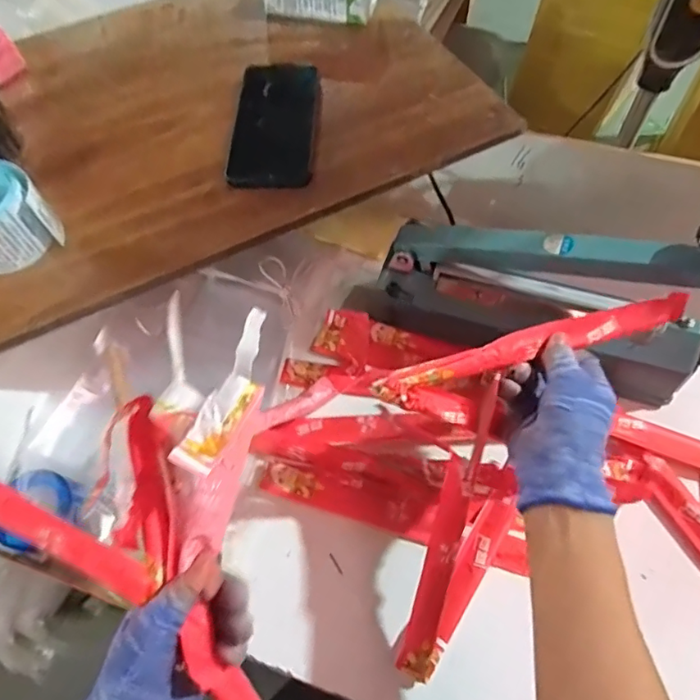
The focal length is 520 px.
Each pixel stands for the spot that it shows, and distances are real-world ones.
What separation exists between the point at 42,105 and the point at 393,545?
1.819 feet

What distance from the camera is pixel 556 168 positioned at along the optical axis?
544mm

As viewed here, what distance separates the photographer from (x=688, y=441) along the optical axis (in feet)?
1.601

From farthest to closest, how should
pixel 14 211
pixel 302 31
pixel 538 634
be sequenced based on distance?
pixel 302 31
pixel 14 211
pixel 538 634

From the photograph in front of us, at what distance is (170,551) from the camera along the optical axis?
13.58 inches

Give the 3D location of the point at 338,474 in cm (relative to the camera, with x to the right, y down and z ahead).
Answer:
(-1.0, 11.6, 48.8)

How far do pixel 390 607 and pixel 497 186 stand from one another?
43.8cm

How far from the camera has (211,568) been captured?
0.341 m

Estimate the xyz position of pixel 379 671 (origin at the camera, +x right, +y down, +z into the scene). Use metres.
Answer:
(0.023, 0.256, 0.416)

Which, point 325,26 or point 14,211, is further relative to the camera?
point 325,26

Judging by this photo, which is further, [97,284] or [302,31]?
[302,31]

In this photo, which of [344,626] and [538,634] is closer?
[538,634]

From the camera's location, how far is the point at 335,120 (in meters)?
0.501

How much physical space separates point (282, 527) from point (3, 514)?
0.720ft

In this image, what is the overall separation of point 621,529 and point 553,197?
34.3 centimetres

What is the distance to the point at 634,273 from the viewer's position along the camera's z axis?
439 millimetres

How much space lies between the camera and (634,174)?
525 mm

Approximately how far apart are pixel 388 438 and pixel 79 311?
0.949 ft

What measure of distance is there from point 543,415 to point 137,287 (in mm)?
326

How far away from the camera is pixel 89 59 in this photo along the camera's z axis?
22.55 inches

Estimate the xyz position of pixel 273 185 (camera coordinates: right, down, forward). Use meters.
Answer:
(-0.069, -0.148, 0.469)

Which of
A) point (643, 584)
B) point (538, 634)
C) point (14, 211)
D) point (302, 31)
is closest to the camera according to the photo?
point (538, 634)

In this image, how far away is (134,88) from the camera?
0.543 meters
